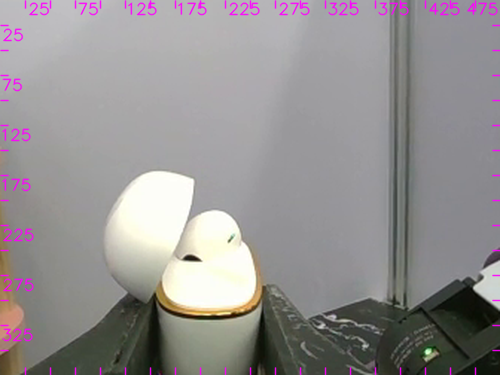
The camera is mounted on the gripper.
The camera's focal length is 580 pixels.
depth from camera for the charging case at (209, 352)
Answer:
4.4 in
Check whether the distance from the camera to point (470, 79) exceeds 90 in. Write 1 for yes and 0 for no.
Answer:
0
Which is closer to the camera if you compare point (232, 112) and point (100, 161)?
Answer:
point (100, 161)
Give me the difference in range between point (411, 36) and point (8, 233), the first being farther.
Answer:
13.5 in
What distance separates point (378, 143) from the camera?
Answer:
42.1 in
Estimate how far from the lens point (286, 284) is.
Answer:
38.8 in
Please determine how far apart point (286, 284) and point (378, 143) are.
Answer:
12.2 in
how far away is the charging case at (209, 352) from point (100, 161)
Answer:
26.7 in
